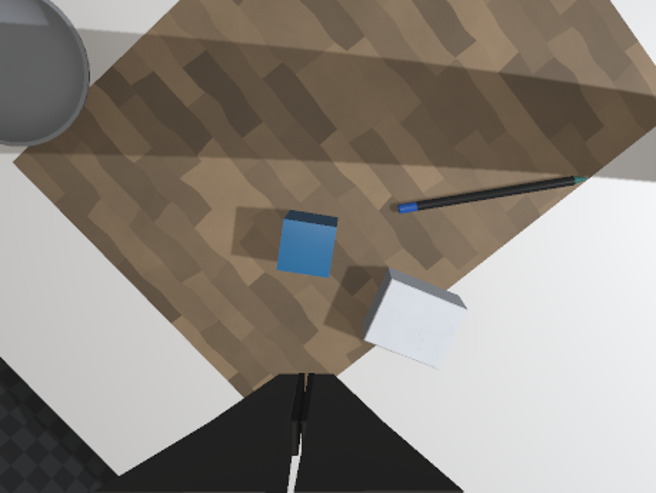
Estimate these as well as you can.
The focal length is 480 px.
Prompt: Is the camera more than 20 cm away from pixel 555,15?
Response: yes

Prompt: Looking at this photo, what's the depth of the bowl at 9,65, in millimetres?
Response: It's roughly 351 mm from the lens.

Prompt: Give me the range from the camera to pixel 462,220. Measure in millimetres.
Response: The depth is 367 mm.

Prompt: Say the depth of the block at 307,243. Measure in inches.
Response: Somewhere near 13.3 in.

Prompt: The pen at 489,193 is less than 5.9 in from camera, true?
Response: no

